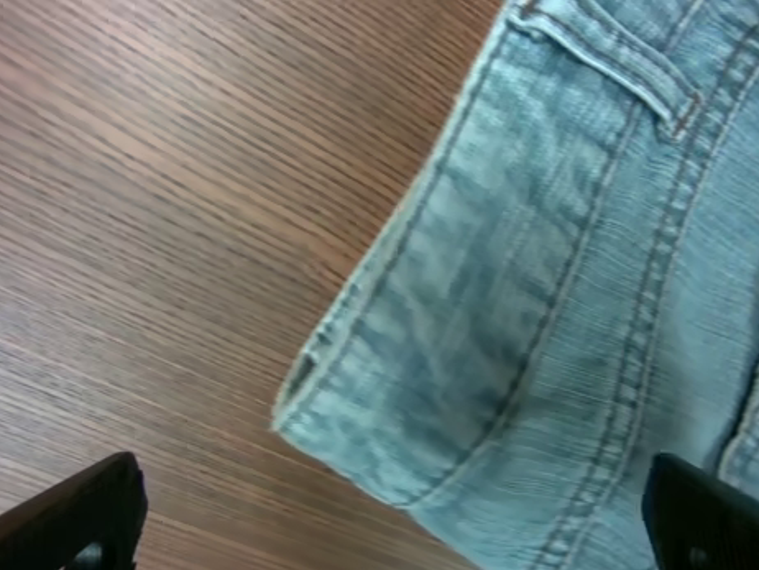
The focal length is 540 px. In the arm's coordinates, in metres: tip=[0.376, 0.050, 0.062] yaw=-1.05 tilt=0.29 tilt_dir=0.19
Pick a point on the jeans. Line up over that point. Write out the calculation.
Jeans: pixel (324, 381)
Spot straight below the gripper: (386, 437)
Offset right in the picture ≈ -0.012 m
Offset up in the picture ≈ 0.013 m
Picture right, in the arm's axes = (cos(yaw), sin(yaw)) = (cos(-1.05), sin(-1.05)) = (0.498, -0.867)
Picture up, in the arm's axes = (-sin(yaw), cos(yaw)) = (0.867, 0.498)
Move = offset right * picture right + offset up * picture up = -0.012 * (0.498, -0.867) + 0.013 * (0.867, 0.498) = (0.005, 0.017) m
New position = tip + move = (0.376, 0.050) + (0.005, 0.017) = (0.381, 0.067) m
Distance to move = sqrt(0.005^2 + 0.017^2) = 0.018 m
Lined up to begin with (within 0.02 m)? 0.018 < 0.02, so yes
